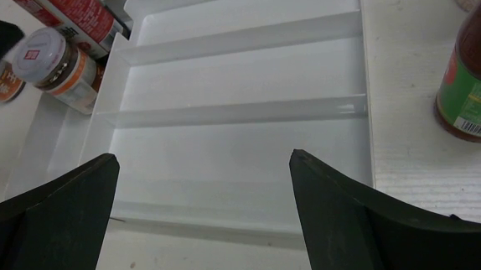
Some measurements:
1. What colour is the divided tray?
White
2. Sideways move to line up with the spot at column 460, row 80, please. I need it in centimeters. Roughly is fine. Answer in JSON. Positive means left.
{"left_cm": -15}
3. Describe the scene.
A shallow tray with dividers sits on a pale surface, seen between two dark gripper fingers. Several labelled containers are at the upper left, and another stands at the right edge. The main tray compartments look empty.
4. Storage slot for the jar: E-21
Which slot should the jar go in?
The jar should go in slot E-21.
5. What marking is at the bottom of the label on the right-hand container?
A barcode
